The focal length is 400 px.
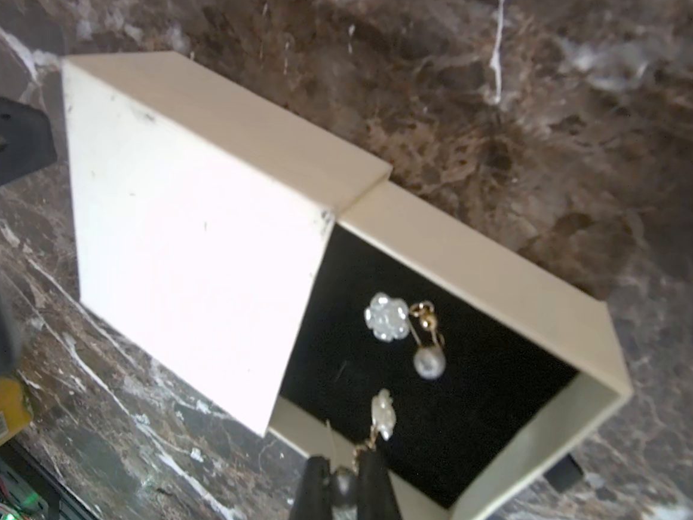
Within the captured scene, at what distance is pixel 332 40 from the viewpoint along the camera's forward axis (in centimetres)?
10.6

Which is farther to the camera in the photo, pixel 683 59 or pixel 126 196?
pixel 126 196

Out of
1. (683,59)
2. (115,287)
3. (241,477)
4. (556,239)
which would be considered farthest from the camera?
(241,477)

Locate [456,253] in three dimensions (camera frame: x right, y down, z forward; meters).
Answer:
(0.025, -0.002, 0.093)

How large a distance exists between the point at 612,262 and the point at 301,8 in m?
0.100

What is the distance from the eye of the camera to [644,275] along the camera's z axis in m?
0.097

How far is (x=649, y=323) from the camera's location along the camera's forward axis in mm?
101

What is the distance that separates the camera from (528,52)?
8.9 cm

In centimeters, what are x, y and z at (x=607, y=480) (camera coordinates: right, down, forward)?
(7.9, 6.2, 12.3)

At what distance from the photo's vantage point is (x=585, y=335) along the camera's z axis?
0.087 metres

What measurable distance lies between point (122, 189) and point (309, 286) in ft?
0.187

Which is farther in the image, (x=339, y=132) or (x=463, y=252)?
(x=339, y=132)

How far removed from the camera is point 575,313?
0.093 metres

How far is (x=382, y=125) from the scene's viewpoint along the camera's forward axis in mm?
109

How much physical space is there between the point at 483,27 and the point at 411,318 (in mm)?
65

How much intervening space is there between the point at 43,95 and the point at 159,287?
0.109 meters

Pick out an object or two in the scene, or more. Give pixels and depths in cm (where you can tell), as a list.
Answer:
- gold-chained pearl earring (383, 413)
- cream cardboard jewelry box (183, 228): 10.2 cm

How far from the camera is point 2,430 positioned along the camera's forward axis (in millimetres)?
285
